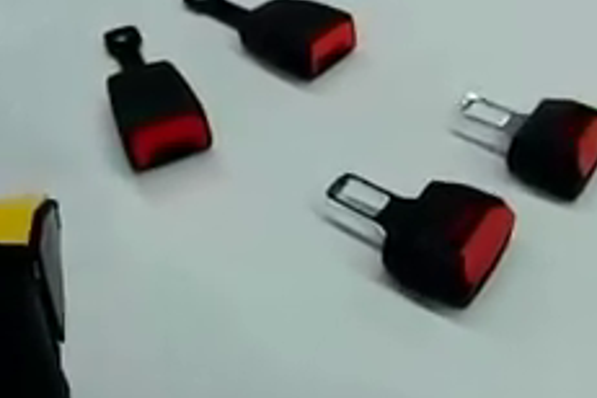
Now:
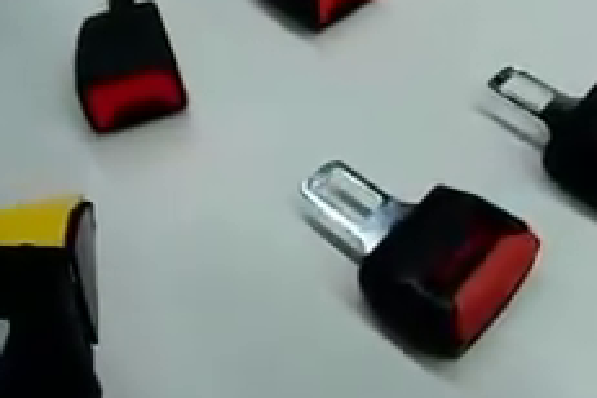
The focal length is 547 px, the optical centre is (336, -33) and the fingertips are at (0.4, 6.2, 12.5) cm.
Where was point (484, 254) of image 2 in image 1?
[477, 222]
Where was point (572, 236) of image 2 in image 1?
[538, 215]
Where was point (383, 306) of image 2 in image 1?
[402, 273]
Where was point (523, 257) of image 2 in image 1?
[505, 225]
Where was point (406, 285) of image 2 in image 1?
[423, 250]
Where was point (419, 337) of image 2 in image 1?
[434, 292]
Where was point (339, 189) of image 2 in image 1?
[354, 195]
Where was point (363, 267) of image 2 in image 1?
[383, 249]
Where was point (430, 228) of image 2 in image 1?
[432, 210]
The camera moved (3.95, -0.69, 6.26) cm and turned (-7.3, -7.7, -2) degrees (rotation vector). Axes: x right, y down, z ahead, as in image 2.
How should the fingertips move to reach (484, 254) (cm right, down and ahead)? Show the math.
Match in image 1: (477, 222)
Lens distortion: large, but it has little effect on this depth
With the camera's turn undone = (477, 222) rotated by (7.3, 7.7, 2) degrees = (541, 156)
Disparity in y = 156 - 254 = -98 px
Pixels from centre = 156 - (-33) = 189 px
Depth = (focal length * move down - pixels from centre * move ahead) / disparity = (547 * (-0.69) - 189 * 6.26) / (-98) = (-377.43 - 1183.14) / (-98) = -1560.57 / (-98) = 15.9 cm
Right of the camera ~ 4.9 cm
Down from the camera ~ 9.6 cm
Offset = (right, down, depth) - fingertips = (4.9, 9.6, 15.9) - (0.4, 6.2, 12.5) = (4.5, 3.4, 3.4) cm
Between the fingers? no
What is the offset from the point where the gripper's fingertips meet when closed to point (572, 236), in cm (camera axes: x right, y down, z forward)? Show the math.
Match in image 1: (538, 215)
Lens distortion: large, but it has little effect on this depth
With the camera's turn undone = (538, 215) rotated by (7.3, 7.7, 2) degrees = (606, 155)
Disparity in y = 155 - 236 = -81 px
Pixels from centre = 155 - (-33) = 188 px
Depth = (focal length * move down - pixels from centre * move ahead) / disparity = (547 * (-0.69) - 188 * 6.26) / (-81) = (-377.43 - 1176.88) / (-81) = -1554.31 / (-81) = 19.2 cm
Right of the camera ~ 9.8 cm
Down from the camera ~ 11.2 cm
Offset = (right, down, depth) - fingertips = (9.8, 11.2, 19.2) - (0.4, 6.2, 12.5) = (9.4, 5.0, 6.7) cm
Between the fingers? no
